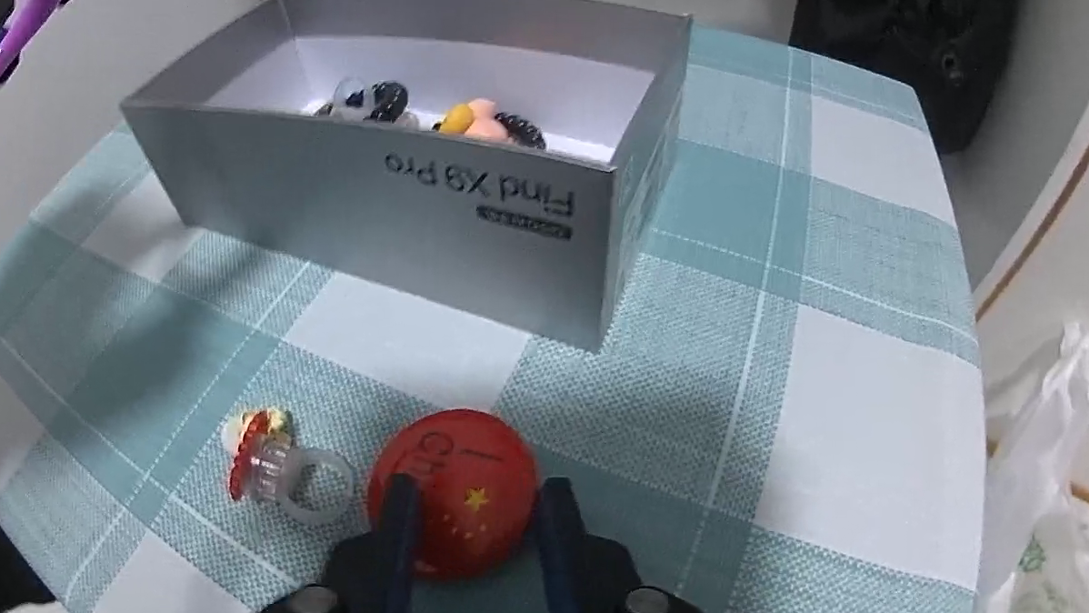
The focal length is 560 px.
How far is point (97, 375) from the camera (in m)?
0.17
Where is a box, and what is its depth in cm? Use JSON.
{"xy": [527, 239], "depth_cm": 12.9}
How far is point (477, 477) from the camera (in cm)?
11.9
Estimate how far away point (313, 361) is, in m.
0.16
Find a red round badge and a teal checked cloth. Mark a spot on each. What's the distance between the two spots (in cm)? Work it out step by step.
Red round badge: at (472, 465), depth ~ 12.1 cm
Teal checked cloth: at (774, 420), depth ~ 13.5 cm
Gap across the image ~ 8.1 cm
Depth gap = 13.5 - 12.1 = 1.4 cm
Distance = sqrt(gap across the image**2 + depth gap**2) = sqrt(8.1**2 + 1.4**2) = 8.2 cm
